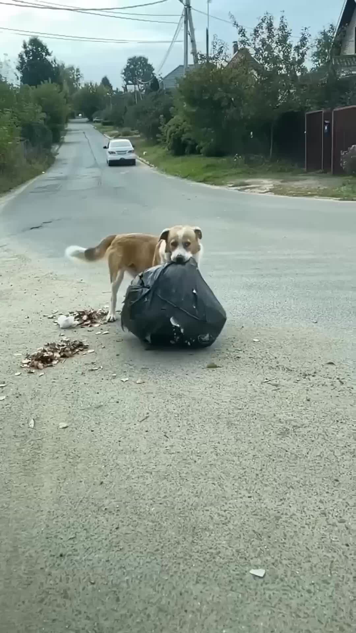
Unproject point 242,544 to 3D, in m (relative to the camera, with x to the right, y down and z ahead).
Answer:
(0.29, 1.03, 3.24)

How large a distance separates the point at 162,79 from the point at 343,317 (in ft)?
244

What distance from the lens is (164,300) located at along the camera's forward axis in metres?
5.82

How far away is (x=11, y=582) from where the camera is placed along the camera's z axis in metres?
3.05

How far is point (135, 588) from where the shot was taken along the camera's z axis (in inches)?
117

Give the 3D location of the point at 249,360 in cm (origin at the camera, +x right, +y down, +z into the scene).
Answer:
(56, 35, 570)

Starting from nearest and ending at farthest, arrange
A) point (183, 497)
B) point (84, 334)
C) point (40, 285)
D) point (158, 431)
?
point (183, 497)
point (158, 431)
point (84, 334)
point (40, 285)

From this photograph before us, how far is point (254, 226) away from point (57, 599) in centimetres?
1136

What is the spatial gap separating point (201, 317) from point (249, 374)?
2.23 ft

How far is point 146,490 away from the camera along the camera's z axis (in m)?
3.76

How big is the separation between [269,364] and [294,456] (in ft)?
5.26

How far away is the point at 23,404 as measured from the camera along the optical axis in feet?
16.7

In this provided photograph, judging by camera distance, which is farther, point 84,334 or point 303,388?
point 84,334

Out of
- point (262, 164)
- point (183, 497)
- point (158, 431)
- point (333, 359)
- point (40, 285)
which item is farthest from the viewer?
point (262, 164)

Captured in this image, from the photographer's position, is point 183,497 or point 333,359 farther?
point 333,359

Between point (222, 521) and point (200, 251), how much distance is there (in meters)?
3.52

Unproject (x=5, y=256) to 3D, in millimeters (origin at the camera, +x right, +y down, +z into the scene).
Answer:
(-2783, -958, 11562)

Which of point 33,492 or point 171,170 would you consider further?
point 171,170

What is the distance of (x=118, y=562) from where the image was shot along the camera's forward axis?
3.14 meters

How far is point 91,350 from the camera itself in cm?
620

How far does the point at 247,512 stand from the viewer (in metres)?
3.50

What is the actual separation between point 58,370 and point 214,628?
3.33 meters

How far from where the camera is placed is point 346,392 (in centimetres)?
495
